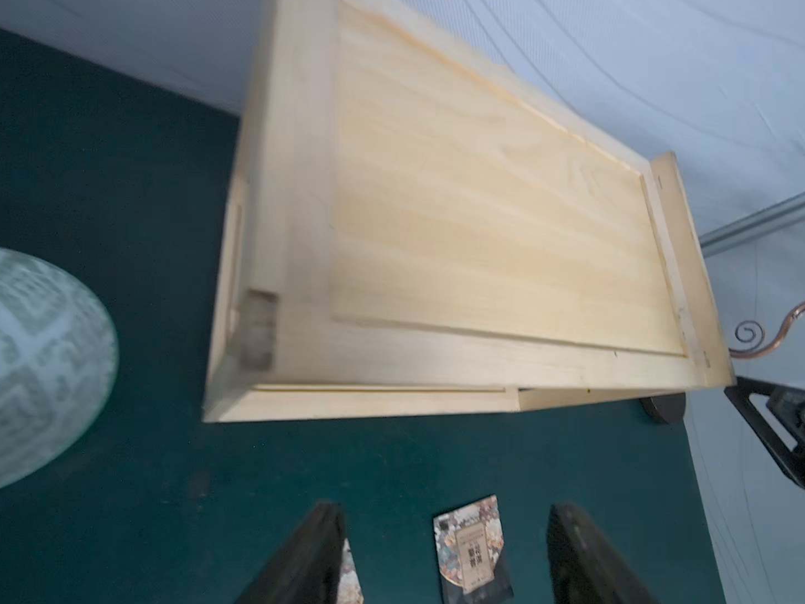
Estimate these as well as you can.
Would a move to the left bring the gripper in line with the patterned round bowl @ <12, 406>?
[A] Yes
[B] No
A
distance camera the patterned round bowl @ <12, 406>
[A] 1.5 inches
[B] 7.2 inches
[C] 3.3 inches
[D] 0.7 inches
B
